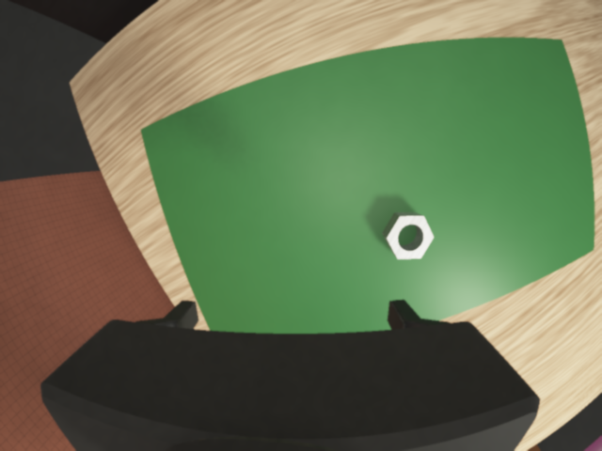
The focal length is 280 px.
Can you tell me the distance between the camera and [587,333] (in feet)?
0.88

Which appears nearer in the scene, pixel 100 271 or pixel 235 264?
pixel 235 264

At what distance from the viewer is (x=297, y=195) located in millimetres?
255

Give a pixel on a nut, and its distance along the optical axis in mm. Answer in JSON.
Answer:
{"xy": [419, 240], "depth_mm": 246}

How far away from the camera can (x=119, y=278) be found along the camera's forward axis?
0.51m

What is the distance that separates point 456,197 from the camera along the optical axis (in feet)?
0.81

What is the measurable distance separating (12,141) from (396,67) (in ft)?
7.00

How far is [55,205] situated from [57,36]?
1.48 meters

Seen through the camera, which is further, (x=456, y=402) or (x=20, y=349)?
(x=20, y=349)

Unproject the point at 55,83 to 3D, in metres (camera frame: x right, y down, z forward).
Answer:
(-1.330, -0.773, 0.993)

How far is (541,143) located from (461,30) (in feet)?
0.49

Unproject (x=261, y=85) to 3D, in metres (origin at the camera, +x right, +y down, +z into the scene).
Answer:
(-0.036, -0.128, 0.236)

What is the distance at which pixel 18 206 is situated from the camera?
0.32 metres

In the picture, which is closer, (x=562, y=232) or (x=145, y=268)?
(x=562, y=232)

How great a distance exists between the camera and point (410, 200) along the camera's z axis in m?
0.25

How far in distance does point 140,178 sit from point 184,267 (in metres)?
0.10

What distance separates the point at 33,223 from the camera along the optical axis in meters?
0.34

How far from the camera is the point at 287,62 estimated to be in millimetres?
230
